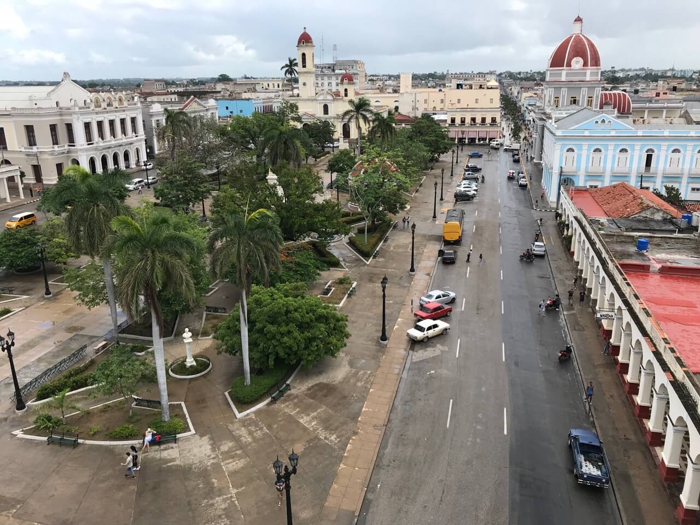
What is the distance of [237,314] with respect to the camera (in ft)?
94.3

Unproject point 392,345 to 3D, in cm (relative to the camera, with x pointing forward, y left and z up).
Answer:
(3209, -250, -488)

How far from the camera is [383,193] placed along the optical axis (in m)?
51.5

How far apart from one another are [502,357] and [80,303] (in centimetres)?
2750

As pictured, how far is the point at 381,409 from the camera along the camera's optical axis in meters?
25.8

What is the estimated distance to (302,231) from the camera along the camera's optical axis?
136 feet

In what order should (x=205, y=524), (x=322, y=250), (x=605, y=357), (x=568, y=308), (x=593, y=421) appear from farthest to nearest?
(x=322, y=250) → (x=568, y=308) → (x=605, y=357) → (x=593, y=421) → (x=205, y=524)

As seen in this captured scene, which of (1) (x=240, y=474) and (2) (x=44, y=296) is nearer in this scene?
(1) (x=240, y=474)

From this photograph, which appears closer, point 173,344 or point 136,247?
point 136,247

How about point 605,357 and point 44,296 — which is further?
point 44,296

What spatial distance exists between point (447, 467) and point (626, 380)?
11.1m

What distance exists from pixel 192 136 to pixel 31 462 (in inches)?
2224

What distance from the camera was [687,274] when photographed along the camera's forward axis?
1204 inches

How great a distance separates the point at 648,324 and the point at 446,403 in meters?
9.70

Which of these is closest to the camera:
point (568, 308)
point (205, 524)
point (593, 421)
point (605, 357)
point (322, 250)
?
point (205, 524)

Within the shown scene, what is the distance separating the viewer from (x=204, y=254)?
2903 cm

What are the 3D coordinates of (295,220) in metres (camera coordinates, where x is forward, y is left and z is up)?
(40.97, 4.14, 3.19)

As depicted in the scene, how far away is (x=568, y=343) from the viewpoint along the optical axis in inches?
1275

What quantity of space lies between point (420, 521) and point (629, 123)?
224 ft

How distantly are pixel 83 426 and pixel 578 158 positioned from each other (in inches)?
2351

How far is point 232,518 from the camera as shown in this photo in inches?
760

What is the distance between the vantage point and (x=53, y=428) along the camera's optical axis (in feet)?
78.6

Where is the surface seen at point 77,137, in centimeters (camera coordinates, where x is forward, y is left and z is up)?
(7400, 3705, 1698)
